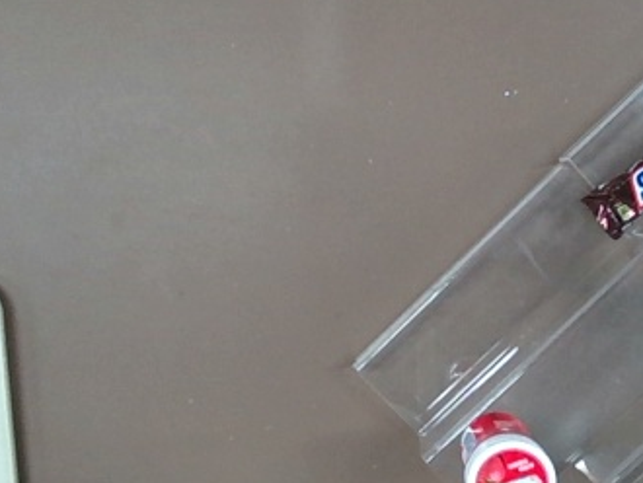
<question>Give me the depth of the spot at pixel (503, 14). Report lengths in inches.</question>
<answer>It's roughly 23.8 in from the lens.</answer>
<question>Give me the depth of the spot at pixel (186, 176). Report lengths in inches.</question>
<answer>It's roughly 25.0 in from the lens.</answer>
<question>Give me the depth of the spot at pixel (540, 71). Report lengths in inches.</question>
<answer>It's roughly 23.6 in from the lens.</answer>
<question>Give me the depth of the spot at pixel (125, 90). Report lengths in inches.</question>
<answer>It's roughly 25.1 in from the lens.</answer>
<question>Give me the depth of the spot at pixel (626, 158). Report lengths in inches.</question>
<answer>It's roughly 23.1 in from the lens.</answer>
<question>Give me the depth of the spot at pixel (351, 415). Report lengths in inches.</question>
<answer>It's roughly 24.5 in from the lens.</answer>
